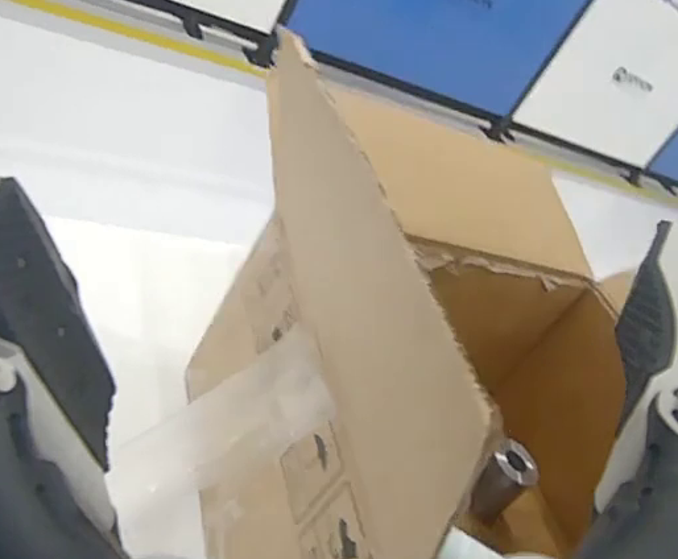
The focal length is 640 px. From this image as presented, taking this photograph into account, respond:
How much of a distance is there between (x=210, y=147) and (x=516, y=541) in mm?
1621

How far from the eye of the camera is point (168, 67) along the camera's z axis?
2.131 metres

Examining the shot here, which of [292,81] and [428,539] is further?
[292,81]

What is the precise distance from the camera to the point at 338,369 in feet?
0.894

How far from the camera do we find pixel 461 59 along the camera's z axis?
2.940 m

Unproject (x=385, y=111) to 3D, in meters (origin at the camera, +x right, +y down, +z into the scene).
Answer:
(0.037, -0.132, 0.483)

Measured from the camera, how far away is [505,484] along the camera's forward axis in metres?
0.474

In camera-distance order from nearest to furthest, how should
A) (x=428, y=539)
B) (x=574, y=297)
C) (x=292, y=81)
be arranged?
(x=428, y=539), (x=292, y=81), (x=574, y=297)

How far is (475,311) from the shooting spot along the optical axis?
51.8 centimetres

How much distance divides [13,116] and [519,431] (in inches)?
59.00

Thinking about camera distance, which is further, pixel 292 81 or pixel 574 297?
pixel 574 297

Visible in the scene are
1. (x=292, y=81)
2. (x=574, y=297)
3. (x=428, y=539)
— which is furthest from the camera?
(x=574, y=297)

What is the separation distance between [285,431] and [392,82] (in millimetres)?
2799

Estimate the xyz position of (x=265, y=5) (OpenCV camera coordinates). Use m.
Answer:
(-0.289, -1.078, 2.376)

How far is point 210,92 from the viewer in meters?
2.149

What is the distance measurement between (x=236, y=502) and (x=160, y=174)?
146.3 centimetres

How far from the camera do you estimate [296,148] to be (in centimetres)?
29.7

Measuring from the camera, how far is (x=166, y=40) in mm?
2251

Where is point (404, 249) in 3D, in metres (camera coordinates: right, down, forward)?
(0.020, -0.009, 0.189)

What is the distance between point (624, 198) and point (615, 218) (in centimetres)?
46.9

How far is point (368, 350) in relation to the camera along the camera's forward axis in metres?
0.231

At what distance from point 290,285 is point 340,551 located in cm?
13.3
